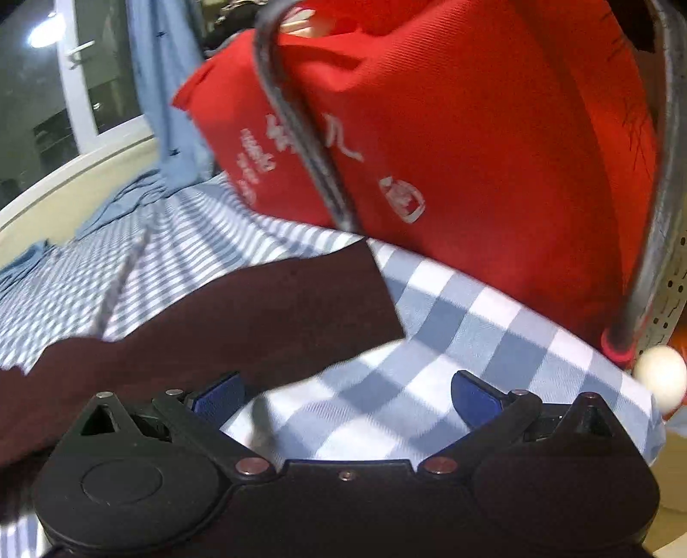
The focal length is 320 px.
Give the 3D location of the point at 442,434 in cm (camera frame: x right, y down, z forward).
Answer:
(4.2, 6.2, 13.1)

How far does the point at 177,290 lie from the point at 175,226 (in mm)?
272

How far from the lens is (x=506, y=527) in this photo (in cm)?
3.6

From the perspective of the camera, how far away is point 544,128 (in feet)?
0.381

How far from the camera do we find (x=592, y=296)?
0.163m

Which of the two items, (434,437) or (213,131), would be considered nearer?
(434,437)

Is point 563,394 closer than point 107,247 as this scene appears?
Yes

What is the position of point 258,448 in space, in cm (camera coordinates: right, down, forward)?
(-4.4, 7.5, 14.1)

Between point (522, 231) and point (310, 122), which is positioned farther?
point (310, 122)

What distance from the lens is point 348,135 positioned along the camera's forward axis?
196 millimetres

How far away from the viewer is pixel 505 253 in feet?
0.573

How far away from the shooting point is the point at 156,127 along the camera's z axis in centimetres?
87.8

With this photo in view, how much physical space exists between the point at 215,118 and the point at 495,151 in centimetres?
33.0

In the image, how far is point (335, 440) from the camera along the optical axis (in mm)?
138

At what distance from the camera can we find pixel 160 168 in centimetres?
95.6

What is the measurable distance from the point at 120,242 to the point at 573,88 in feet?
2.533

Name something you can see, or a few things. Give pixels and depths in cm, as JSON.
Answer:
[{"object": "red fabric bag", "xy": [472, 129], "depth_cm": 13.4}, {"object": "sheet", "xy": [472, 318], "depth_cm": 17.8}]

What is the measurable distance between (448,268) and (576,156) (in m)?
0.114
